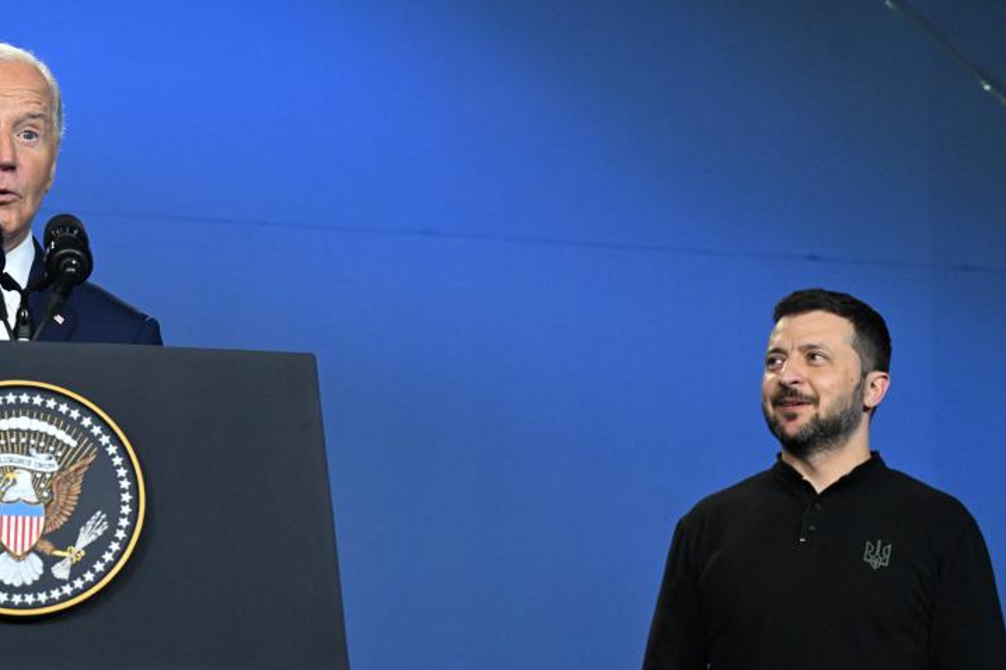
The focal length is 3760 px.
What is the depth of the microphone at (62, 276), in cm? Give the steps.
Edge pixels: (56, 214), (42, 334)
Actual size across the line of sight ≈ 16.5 cm
Size in pixels = √((56 - 42)² + (334 - 214)²) = 121 px
Distance = focal length × actual size / size in pixels = 3760 × 16.5 / 121 = 512.7 cm
